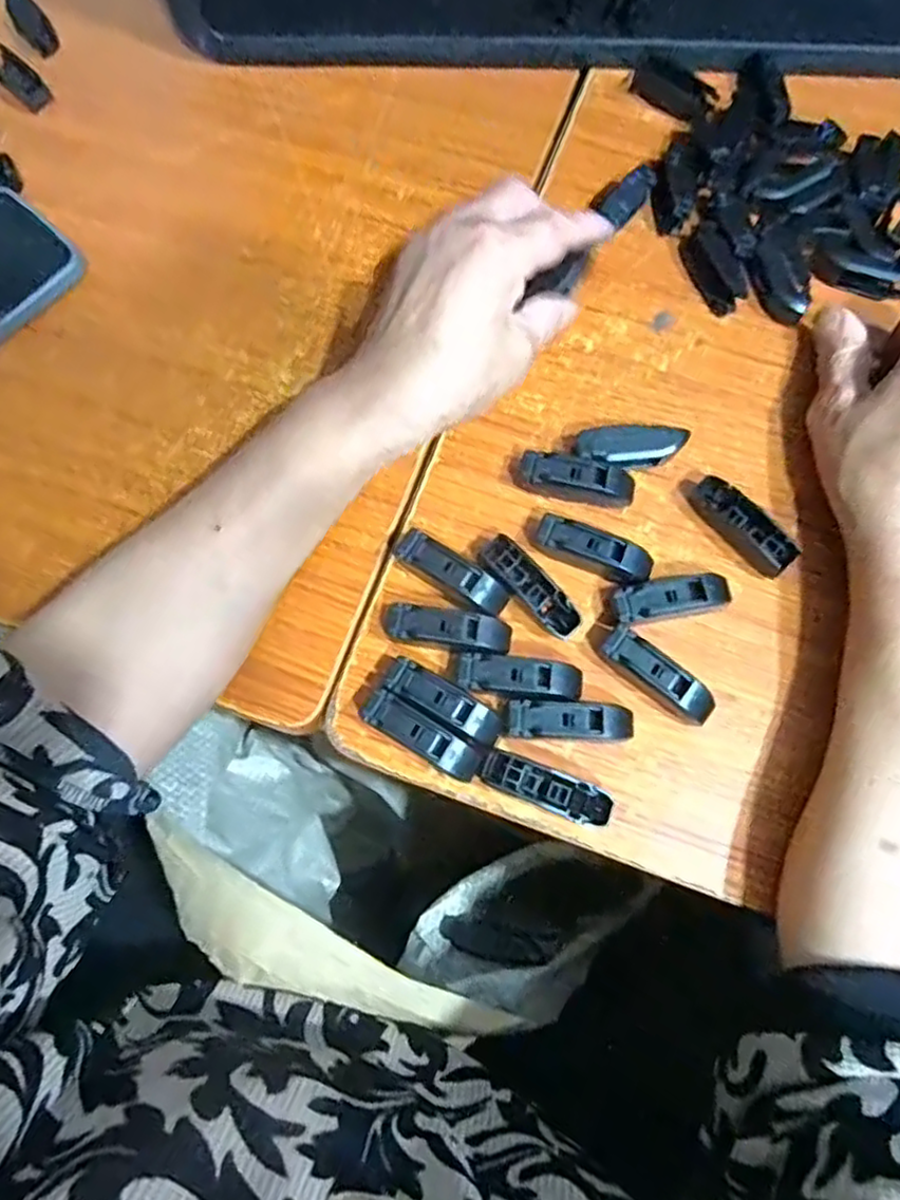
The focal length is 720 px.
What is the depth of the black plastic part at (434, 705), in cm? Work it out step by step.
Edge pixels: (385, 668), (499, 736)
Real size ≈ 5.9 cm
Size in pixels = √((499 - 385)² + (736 - 668)²) = 133 px
Distance = focal length · real size / size in pixels = 720 · 5.9 / 133 = 31.9 cm
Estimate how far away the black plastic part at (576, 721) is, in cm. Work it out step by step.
Edge pixels: (504, 718), (633, 723)
Real size ≈ 5.7 cm
Size in pixels = √((633 - 504)² + (723 - 718)²) = 129 px
Distance = focal length · real size / size in pixels = 720 · 5.7 / 129 = 31.8 cm
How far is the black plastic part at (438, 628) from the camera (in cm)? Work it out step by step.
Edge pixels: (381, 622), (511, 636)
Real size ≈ 5.9 cm
Size in pixels = √((511 - 381)² + (636 - 622)²) = 131 px
Distance = focal length · real size / size in pixels = 720 · 5.9 / 131 = 32.4 cm
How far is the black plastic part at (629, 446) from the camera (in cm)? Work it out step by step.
Edge pixels: (570, 445), (685, 445)
Real size ≈ 5.6 cm
Size in pixels = 685 - 570 = 115 px
Distance = focal length · real size / size in pixels = 720 · 5.6 / 115 = 35.1 cm
